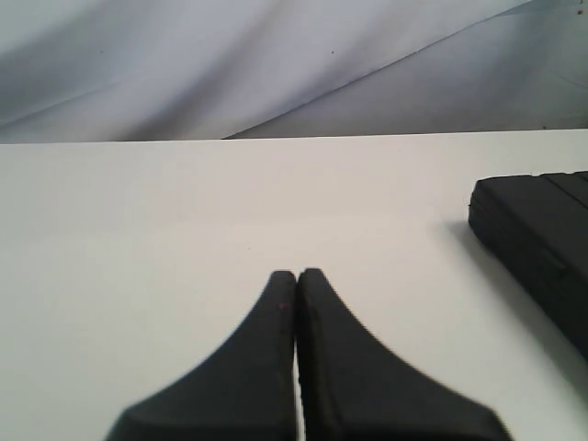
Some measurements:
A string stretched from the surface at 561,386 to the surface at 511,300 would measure 8.5 centimetres.
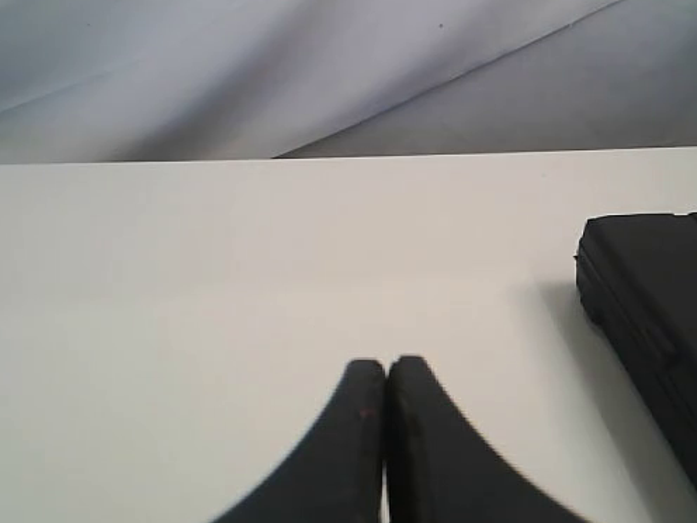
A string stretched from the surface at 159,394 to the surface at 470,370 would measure 18.2 centimetres.
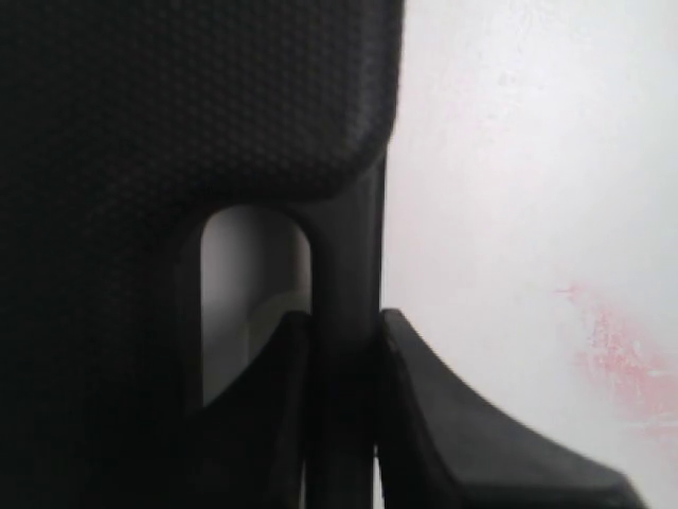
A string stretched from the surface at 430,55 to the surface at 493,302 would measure 6.7 centimetres.
